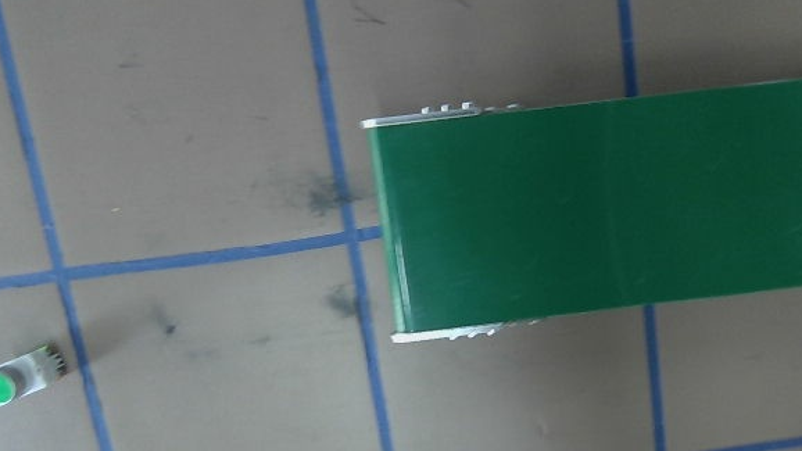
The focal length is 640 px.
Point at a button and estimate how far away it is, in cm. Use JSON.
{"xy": [15, 379], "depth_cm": 48.9}
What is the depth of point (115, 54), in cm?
49.7
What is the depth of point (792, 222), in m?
0.46
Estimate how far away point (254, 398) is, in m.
0.55
